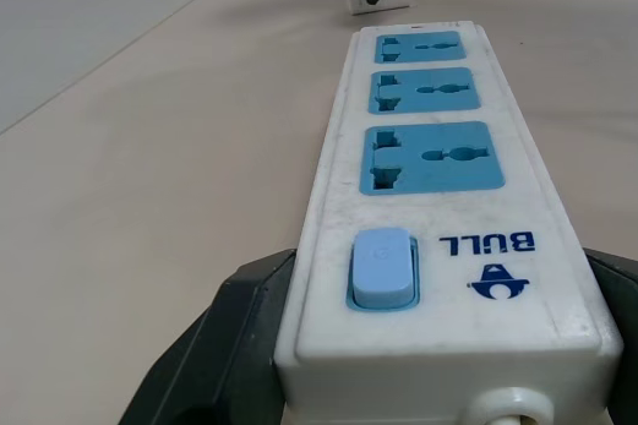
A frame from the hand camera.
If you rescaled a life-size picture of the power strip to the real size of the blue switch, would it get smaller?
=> yes
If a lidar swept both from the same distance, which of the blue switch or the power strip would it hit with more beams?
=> the power strip
